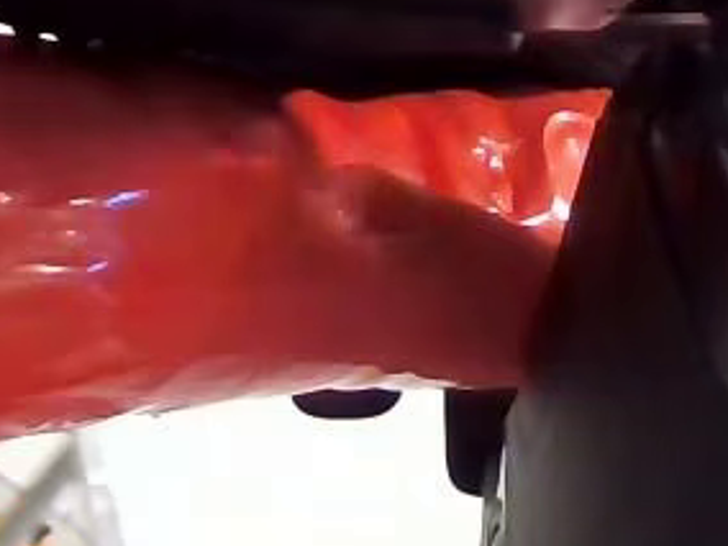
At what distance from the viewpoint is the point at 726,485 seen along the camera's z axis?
0.053m

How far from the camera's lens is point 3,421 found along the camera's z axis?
71 mm

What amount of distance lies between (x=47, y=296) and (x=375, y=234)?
0.096ft

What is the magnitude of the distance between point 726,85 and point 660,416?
2.5cm

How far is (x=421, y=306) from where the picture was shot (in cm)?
7.6

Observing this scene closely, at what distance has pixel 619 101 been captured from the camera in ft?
0.192

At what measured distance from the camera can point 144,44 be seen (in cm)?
7.0

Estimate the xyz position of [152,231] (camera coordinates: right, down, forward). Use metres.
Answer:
(-0.019, -0.004, 0.069)

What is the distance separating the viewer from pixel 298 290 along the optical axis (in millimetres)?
74

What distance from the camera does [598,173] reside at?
60mm

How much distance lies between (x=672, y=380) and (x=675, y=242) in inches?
0.39

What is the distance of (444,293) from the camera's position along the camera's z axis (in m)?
0.076

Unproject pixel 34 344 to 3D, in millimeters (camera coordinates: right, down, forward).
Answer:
(-28, 6, 69)

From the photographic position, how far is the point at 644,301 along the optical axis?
55 millimetres

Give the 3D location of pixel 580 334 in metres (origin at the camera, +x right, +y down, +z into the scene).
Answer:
(0.018, 0.005, 0.062)
